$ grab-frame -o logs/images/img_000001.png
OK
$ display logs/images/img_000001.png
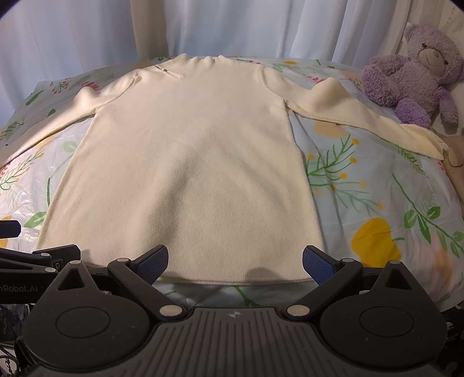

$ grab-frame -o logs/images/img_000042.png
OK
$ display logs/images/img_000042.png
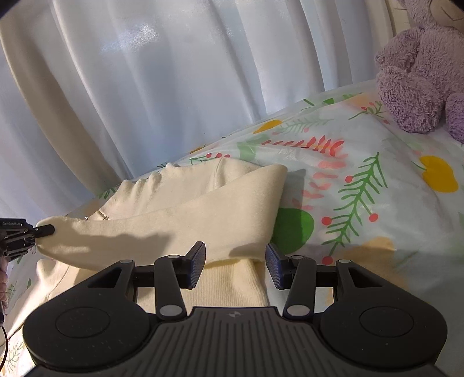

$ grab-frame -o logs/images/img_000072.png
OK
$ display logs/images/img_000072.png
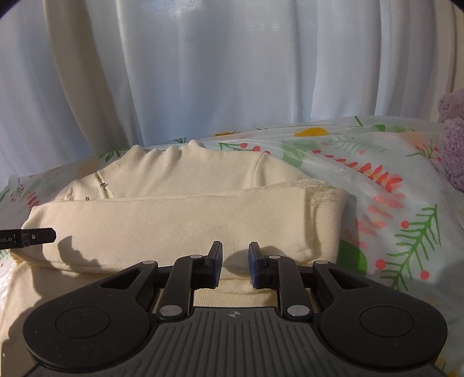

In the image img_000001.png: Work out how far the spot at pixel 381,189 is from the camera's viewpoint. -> 275 millimeters
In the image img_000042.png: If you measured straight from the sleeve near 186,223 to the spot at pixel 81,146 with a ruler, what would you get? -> 404 millimeters
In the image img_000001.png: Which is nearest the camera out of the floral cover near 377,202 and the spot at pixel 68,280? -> the spot at pixel 68,280
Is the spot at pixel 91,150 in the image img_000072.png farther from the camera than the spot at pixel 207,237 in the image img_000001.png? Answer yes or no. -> yes
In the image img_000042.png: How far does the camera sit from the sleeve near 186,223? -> 227 millimeters
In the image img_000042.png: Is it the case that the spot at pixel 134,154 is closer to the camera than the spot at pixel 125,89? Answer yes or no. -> no
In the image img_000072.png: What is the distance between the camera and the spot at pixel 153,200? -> 241 millimeters
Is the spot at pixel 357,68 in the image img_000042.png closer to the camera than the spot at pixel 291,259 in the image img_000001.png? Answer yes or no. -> no
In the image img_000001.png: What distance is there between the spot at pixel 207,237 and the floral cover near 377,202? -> 239 millimeters
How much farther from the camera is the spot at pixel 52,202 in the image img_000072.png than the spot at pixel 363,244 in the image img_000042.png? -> 102 millimeters
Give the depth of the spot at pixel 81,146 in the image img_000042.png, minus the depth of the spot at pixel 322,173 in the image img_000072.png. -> 172 millimeters
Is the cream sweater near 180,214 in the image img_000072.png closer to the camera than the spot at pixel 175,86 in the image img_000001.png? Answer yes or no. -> yes
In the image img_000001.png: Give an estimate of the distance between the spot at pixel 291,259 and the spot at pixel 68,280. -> 212 millimeters
